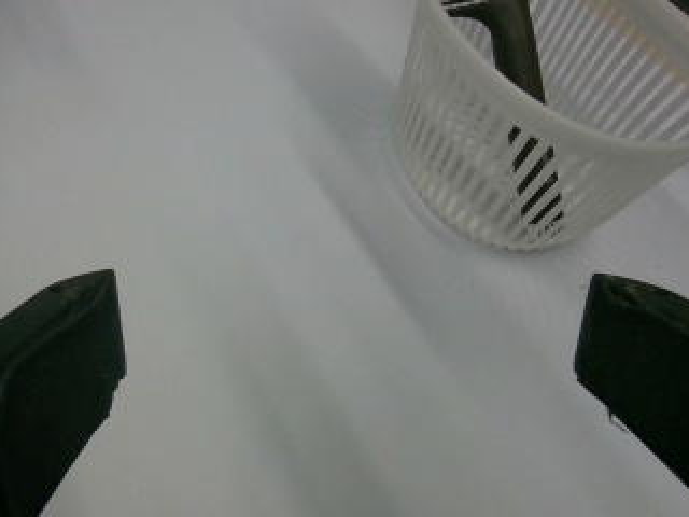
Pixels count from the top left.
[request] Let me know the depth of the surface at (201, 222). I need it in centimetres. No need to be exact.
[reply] Somewhere near 24 centimetres.
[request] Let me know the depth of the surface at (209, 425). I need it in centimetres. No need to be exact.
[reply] Somewhere near 19 centimetres.
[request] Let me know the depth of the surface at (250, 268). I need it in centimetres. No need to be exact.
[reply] Somewhere near 23 centimetres.
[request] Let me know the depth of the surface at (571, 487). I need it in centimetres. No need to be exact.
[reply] Somewhere near 20 centimetres.
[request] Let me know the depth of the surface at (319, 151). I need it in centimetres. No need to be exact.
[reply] Somewhere near 26 centimetres.
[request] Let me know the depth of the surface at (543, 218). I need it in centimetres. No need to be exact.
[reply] Somewhere near 22 centimetres.
